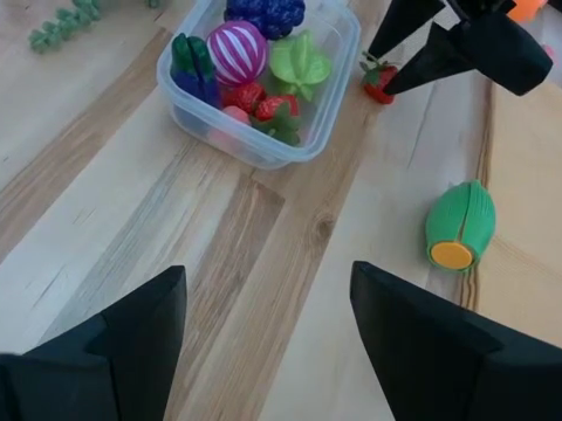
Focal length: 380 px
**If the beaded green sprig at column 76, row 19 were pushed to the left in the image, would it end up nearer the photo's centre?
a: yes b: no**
b

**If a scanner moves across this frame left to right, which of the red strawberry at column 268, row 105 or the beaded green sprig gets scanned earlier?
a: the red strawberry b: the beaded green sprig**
b

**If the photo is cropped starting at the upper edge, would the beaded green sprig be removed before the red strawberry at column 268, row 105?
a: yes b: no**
a

